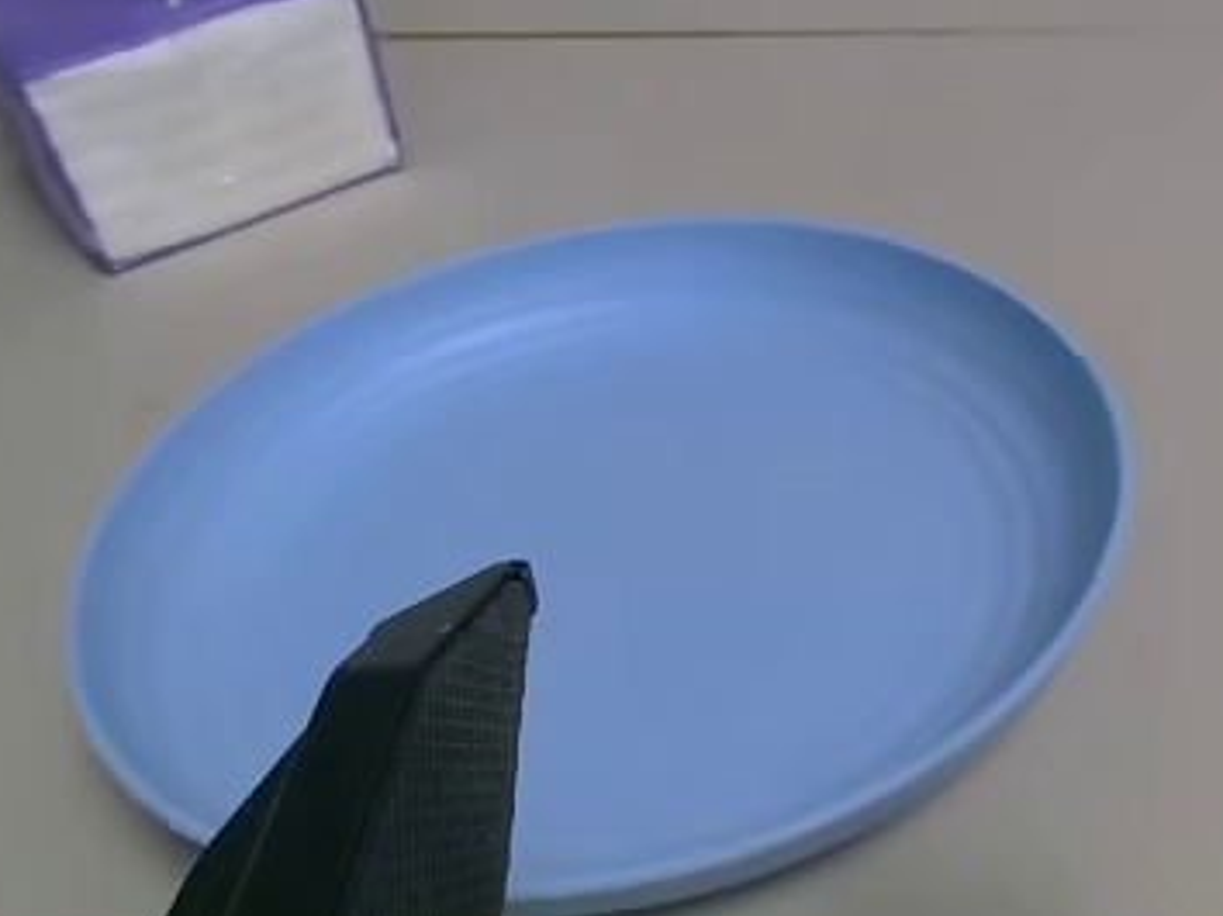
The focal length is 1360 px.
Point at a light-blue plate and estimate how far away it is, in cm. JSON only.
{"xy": [606, 558], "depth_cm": 27.5}
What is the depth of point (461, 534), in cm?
28.1
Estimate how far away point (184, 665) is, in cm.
24.9
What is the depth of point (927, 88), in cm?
43.7
